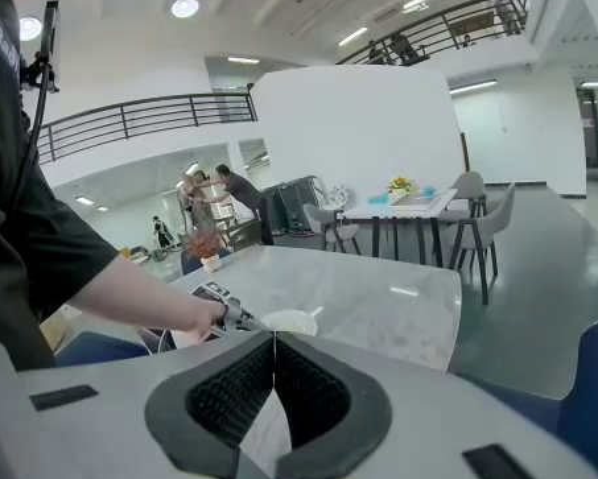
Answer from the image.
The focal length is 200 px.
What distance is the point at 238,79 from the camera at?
approximately 4.65 m

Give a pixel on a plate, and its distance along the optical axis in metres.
291,322, 0.49 m

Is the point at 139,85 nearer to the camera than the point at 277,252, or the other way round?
the point at 277,252

